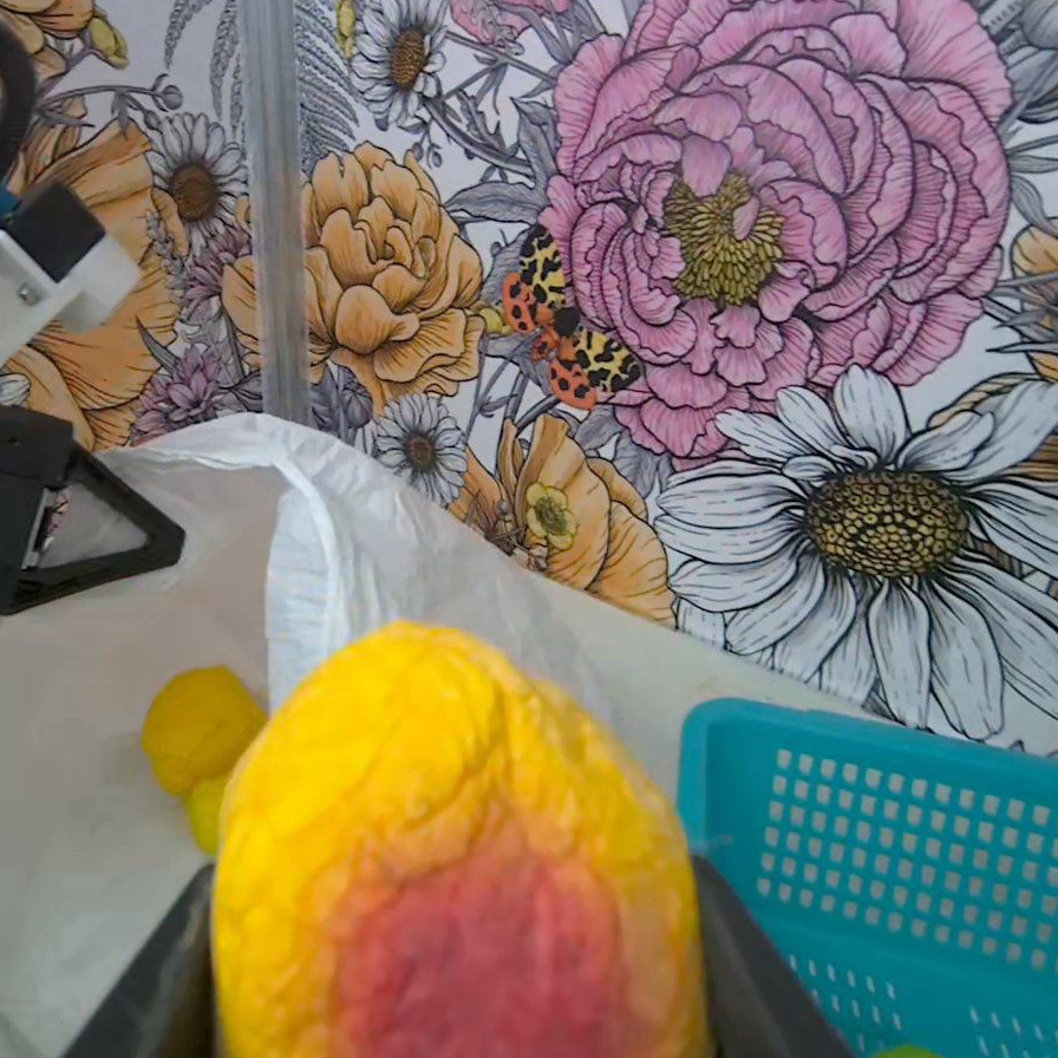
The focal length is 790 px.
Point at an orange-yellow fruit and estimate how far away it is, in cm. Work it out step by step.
Location: (458, 899)
Edges: (217, 871), (691, 871)
Size in the image = 691 - 217 = 474 px
Physical size: about 4.7 cm
Distance from the camera = focal length * physical size / size in the image = 790 * 4.7 / 474 = 7.8 cm
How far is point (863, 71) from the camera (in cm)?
51.1
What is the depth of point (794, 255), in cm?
56.6
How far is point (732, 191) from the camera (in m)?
0.582
